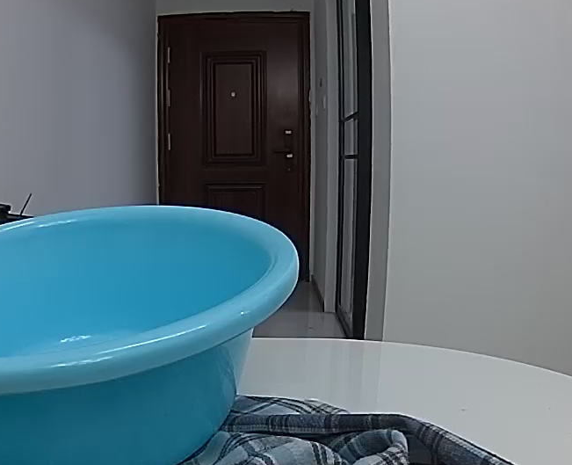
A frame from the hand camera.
what depth is pixel 325,178 at
Report lengths in centimetres.
378
Calculate the distance from pixel 347,179 to pixel 219,356. Report lengths in centimetres.
291
Which would the camera see as farther away: pixel 219,356 or pixel 503,309?
pixel 503,309
I'd like the distance from the camera to pixel 0,316. Report lengths in centimetres.
41
Out of pixel 322,206 and pixel 347,179, which one is the farther away?
pixel 322,206
How far does pixel 524,321 lie from the point of view of this shot, in centimetres?
169
